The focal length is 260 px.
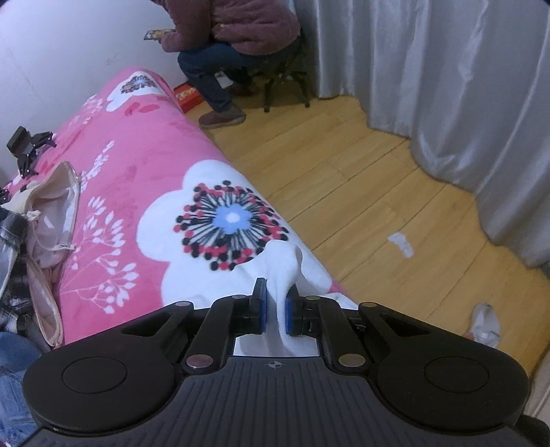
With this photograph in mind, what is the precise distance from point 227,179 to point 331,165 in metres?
0.682

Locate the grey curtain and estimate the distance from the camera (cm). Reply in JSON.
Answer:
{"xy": [447, 86], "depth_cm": 57.0}

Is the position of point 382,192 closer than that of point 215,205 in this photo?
No

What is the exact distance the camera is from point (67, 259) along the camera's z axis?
0.300 m

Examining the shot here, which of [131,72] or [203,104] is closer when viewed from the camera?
[131,72]

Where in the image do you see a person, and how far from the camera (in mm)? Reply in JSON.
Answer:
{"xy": [237, 41], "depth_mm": 755}

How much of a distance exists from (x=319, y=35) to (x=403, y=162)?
654 millimetres

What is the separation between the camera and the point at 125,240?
293 millimetres

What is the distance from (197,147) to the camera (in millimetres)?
360

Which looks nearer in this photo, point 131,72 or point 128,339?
point 128,339

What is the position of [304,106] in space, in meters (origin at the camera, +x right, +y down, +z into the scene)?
(0.131, -0.612, 1.140)

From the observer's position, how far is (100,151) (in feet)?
1.357

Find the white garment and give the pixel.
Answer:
(284, 272)

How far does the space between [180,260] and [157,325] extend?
196mm

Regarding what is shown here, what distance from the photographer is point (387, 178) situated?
86.4 centimetres

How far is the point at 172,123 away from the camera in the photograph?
15.79 inches

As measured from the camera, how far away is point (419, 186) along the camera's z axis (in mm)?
828

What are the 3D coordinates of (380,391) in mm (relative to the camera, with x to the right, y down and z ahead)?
(25, 38, 50)

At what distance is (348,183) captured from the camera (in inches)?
34.38

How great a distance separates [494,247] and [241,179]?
0.883 metres
